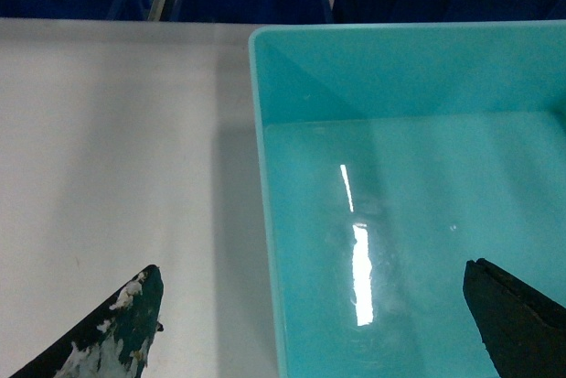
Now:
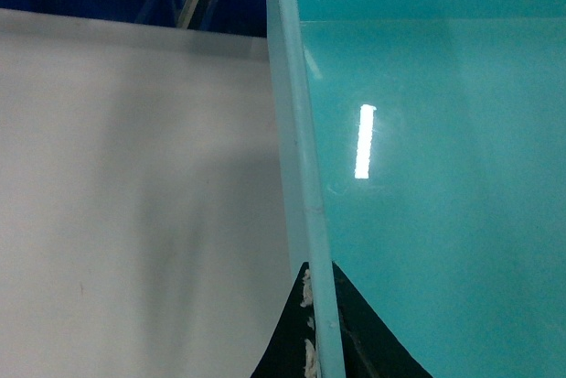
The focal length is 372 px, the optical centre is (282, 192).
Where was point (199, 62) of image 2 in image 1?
[168, 51]
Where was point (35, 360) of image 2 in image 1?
[43, 325]
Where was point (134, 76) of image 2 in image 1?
[108, 68]
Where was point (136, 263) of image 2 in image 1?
[127, 235]
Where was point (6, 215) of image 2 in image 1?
[0, 204]
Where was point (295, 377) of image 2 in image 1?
on the gripper
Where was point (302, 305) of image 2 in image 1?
on the gripper
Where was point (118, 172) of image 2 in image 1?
[101, 157]
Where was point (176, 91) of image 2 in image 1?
[149, 78]
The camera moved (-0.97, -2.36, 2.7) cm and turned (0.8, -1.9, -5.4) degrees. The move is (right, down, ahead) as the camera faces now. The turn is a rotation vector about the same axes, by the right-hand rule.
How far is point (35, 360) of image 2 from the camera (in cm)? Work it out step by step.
In image 1: (43, 325)
Lens distortion: small
With the camera's turn undone = (43, 325) rotated by (-0.8, 1.9, 5.4) degrees = (48, 306)
Parallax in y = 306 - 360 = -54 px
Pixels from centre = 306 - 192 = 114 px
Depth = (focal length * move down - pixels from centre * move ahead) / parallax = (372 * (-2.36) - 114 * 2.7) / (-54) = (-877.92 - 307.8) / (-54) = -1185.72 / (-54) = 22.0 cm
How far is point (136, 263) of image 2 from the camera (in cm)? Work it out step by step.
In image 1: (127, 235)
Lens distortion: small
With the camera's turn undone = (127, 235) rotated by (-0.8, 1.9, 5.4) degrees = (138, 226)
Parallax in y = 226 - 263 = -37 px
Pixels from centre = 226 - 192 = 34 px
Depth = (focal length * move down - pixels from centre * move ahead) / parallax = (372 * (-2.36) - 34 * 2.7) / (-37) = (-877.92 - 91.8) / (-37) = -969.72 / (-37) = 26.2 cm
